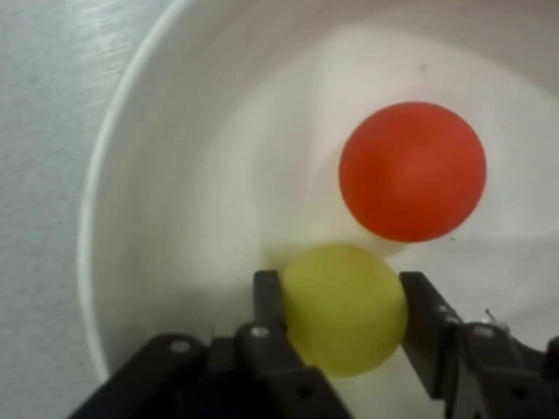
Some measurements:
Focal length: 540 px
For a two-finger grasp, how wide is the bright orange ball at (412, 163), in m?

About 0.040 m.

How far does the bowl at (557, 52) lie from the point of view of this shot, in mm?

About 152 mm.

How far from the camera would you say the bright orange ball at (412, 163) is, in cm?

About 14.7 cm.

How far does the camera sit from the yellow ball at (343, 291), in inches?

About 6.1 in.

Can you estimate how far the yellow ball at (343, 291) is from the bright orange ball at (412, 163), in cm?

About 4.0 cm.

